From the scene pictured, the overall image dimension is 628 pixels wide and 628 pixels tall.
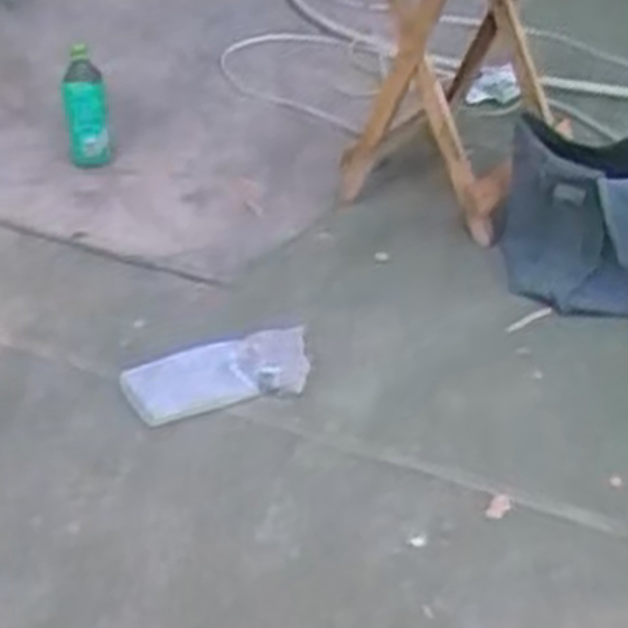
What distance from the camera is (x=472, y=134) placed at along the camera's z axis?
2207 mm

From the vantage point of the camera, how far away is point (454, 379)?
1.611 meters

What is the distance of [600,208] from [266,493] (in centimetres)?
61.4

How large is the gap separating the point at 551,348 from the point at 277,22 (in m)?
1.138

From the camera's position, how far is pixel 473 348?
1.660 metres

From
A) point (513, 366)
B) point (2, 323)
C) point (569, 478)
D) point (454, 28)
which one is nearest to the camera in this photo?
point (569, 478)

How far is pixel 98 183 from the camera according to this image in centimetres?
209.6

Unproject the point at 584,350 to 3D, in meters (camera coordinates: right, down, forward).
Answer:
(0.375, 0.051, 1.656)

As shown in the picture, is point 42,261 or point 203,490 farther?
point 42,261

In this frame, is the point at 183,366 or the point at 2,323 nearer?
the point at 183,366

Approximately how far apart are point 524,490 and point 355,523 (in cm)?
20.8

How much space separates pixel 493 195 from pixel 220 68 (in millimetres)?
862

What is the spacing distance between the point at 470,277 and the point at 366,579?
0.596 m

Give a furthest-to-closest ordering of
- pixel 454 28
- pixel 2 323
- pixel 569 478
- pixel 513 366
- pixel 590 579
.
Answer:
pixel 454 28 > pixel 2 323 > pixel 513 366 > pixel 569 478 > pixel 590 579

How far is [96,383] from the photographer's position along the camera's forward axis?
1.636 m

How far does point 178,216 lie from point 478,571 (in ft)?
2.913

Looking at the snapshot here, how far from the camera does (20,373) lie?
5.467 feet

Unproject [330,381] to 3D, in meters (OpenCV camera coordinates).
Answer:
(0.022, 0.092, 1.616)

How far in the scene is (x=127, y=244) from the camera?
1.942 meters

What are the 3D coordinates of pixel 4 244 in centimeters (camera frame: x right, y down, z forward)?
(-51.3, -11.4, 197.1)

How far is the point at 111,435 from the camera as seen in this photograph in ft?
5.147

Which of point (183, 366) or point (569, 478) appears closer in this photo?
point (569, 478)

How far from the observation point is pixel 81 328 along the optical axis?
5.807ft
